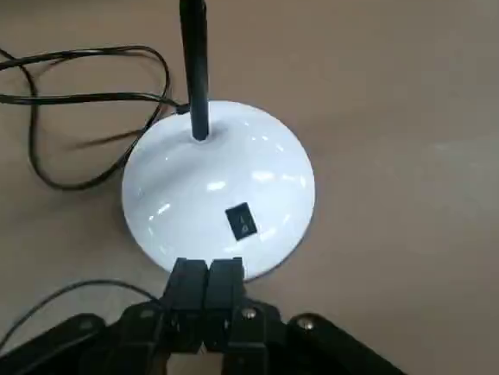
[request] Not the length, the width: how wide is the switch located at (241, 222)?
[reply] 1.6 cm
